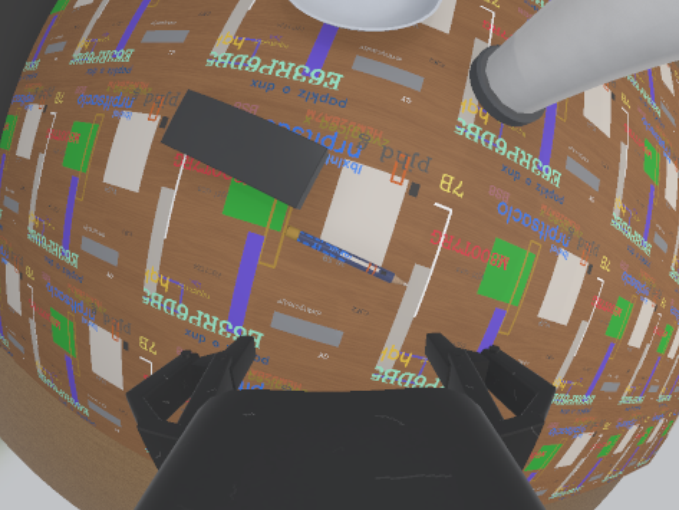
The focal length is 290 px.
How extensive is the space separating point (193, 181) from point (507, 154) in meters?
0.310

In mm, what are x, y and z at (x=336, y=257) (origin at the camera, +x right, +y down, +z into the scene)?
(-2, 2, 248)

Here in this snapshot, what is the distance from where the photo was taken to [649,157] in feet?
0.799

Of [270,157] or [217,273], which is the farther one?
[217,273]

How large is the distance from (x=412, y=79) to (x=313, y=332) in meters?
0.260

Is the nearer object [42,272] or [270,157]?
[270,157]

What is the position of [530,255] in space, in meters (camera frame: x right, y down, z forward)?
(0.202, 0.000, 0.260)

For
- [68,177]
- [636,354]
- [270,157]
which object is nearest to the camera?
[270,157]

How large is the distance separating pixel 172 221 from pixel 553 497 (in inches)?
33.31

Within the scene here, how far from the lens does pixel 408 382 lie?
0.277 m

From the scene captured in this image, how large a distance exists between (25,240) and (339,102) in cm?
48.2

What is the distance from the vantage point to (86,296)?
0.258 metres

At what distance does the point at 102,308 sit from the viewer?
0.260 meters

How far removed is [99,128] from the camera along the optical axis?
230 millimetres

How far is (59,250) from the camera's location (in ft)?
0.816

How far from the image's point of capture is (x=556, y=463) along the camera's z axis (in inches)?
12.48

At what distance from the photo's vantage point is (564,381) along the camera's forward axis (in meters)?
0.287
